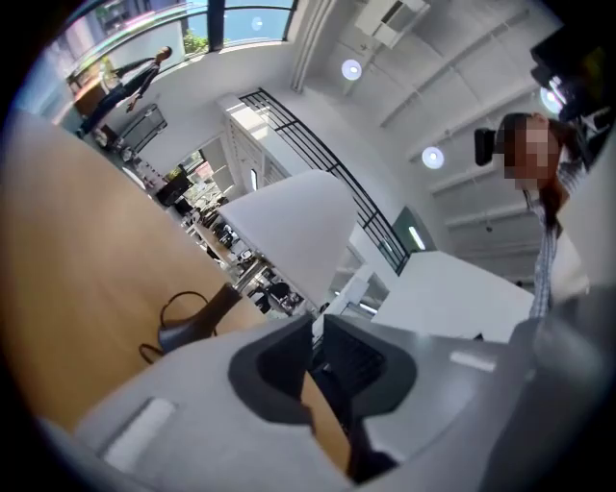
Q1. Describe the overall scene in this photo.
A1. A tilted fisheye view shows a bright indoor space with white walls, a high ceiling with round lights, and a black railing. A large white shade-like object is in the middle, just beyond the dark gripper jaws, with a wooden surface to the left. One person is at the upper left and another, with a blurred face, is at the right.

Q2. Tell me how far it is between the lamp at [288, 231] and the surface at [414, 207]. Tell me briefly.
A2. About 4.60 metres, straight-line.

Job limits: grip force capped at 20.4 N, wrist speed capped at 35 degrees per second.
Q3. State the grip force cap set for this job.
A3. 20.4 N

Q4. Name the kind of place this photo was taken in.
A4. A bright indoor workspace

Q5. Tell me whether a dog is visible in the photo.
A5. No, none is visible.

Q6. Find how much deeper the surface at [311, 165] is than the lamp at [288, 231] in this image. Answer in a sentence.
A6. I'd say 2.74 metres.

